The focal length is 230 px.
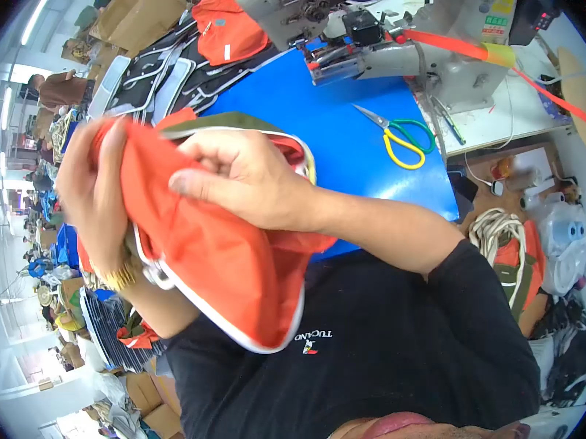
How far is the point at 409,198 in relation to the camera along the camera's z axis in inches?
16.57

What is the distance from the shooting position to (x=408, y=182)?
0.418m

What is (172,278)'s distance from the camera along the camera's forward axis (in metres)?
0.172

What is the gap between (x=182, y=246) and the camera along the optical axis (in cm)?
17.5

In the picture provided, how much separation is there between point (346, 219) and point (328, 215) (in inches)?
0.76

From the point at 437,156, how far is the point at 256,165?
401 mm

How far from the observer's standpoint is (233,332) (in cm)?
16.6

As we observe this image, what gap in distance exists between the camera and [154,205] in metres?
0.155

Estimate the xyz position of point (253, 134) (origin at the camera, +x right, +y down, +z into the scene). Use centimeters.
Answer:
(-3.0, -6.5, 16.3)

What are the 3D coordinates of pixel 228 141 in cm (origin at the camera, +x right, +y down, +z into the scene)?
(-4.9, -6.0, 16.1)

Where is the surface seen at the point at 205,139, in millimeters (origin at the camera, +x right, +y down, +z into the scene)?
(-68, -64, 160)

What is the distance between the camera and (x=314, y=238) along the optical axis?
1.082 ft

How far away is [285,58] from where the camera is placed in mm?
517

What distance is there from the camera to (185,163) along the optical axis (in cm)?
16.7

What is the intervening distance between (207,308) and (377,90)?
0.532 meters

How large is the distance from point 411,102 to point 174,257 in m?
0.515
